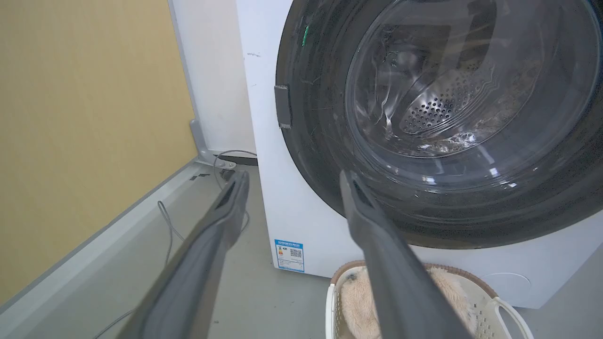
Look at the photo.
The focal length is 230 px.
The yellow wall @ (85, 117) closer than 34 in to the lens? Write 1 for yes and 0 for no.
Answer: 1
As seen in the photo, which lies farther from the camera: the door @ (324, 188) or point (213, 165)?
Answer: Point (213, 165) lies farther out.
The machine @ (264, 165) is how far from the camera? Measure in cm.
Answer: 43.0 cm from the camera.
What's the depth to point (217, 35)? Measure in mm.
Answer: Around 861 mm.
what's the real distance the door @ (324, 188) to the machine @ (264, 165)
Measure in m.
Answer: Close to 0.121 m.
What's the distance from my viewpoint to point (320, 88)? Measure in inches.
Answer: About 12.9 in.
